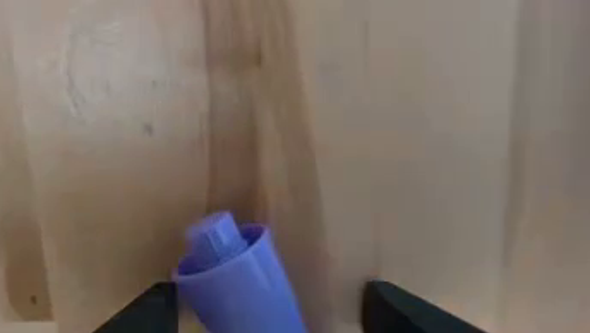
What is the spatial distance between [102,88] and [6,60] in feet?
0.058

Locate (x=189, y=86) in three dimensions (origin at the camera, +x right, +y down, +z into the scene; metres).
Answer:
(-0.019, -0.014, 0.099)

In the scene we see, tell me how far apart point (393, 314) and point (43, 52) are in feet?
0.247

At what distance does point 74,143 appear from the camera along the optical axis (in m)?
0.099

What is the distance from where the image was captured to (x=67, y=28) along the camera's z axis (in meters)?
0.095

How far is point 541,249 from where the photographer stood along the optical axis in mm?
110

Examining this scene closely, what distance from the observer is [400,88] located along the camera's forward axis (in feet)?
0.335

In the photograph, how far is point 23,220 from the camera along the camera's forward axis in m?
0.101

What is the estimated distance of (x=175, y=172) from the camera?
0.102m

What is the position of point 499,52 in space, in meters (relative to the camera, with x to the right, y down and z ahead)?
(0.035, -0.019, 0.102)

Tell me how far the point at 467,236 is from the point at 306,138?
0.117ft

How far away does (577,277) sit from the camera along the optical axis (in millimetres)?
111

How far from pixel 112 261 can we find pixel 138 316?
25 mm

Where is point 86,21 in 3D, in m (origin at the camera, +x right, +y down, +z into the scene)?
(-0.036, -0.025, 0.095)

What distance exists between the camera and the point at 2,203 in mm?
100

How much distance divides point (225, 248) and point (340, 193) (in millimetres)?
24

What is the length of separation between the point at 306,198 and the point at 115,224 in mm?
36

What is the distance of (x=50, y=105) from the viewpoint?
97mm
